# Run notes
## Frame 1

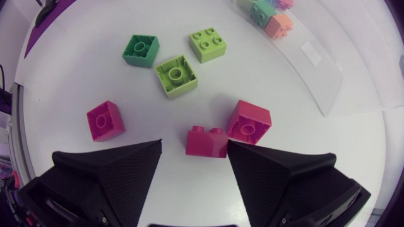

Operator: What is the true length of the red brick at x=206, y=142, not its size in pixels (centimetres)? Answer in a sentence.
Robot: Measured end to end, the red brick at x=206, y=142 is approximately 3.2 centimetres.
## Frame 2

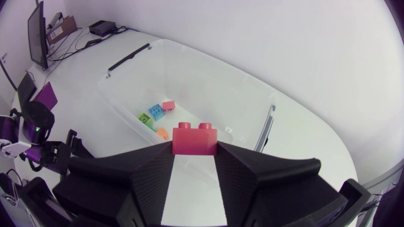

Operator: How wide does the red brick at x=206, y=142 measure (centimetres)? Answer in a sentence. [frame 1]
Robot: Side to side, the width of the red brick at x=206, y=142 is about 2.0 centimetres.
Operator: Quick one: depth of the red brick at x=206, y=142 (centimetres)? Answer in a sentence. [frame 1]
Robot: The red brick at x=206, y=142 sits 10.6 centimetres from the camera.
